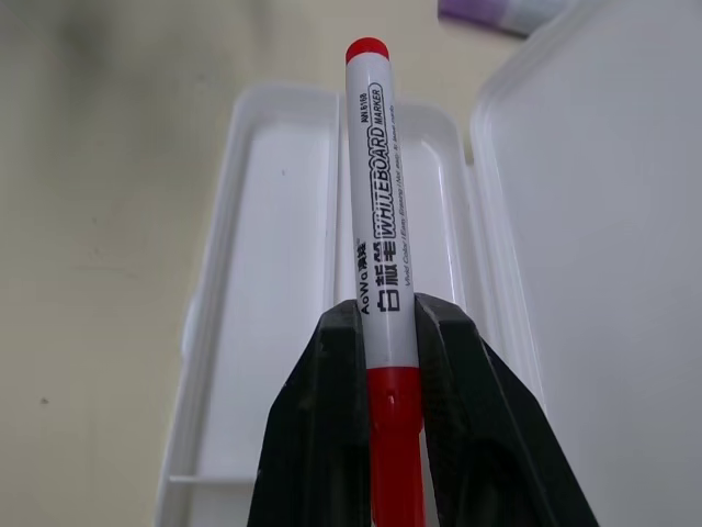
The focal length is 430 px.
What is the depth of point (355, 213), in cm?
10.4
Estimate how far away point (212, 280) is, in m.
0.161
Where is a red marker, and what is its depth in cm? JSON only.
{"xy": [381, 238], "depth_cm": 9.7}
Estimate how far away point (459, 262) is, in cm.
18.7
